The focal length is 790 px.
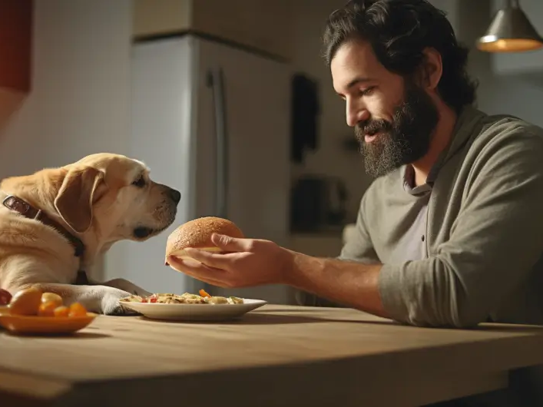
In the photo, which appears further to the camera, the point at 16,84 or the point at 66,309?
the point at 16,84

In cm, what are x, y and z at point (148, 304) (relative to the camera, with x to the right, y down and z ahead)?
(-22, 18, 140)

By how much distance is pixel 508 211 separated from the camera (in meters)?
1.40

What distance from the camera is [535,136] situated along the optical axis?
4.98ft

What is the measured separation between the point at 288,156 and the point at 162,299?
340cm

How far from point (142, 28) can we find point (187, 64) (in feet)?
1.31

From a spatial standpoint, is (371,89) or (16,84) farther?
(16,84)

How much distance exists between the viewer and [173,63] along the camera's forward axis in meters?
4.08

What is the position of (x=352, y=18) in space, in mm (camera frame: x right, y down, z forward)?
(183, -422, 1810)

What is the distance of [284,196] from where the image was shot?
4.76m

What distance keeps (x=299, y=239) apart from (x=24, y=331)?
12.8 ft

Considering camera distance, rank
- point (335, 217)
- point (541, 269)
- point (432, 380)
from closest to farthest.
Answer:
point (432, 380) < point (541, 269) < point (335, 217)

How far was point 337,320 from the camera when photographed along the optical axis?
1.50m

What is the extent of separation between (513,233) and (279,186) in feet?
11.0

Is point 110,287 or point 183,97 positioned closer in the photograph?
point 110,287

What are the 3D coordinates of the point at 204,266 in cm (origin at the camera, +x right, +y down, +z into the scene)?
(-12, 11, 143)

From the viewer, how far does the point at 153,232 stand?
2.07 meters

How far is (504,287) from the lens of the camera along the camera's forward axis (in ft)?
4.46

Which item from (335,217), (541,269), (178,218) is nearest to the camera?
(541,269)

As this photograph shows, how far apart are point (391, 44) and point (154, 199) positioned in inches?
29.1

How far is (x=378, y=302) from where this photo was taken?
4.51ft

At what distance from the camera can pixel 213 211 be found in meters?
4.11

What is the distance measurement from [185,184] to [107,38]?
1028mm
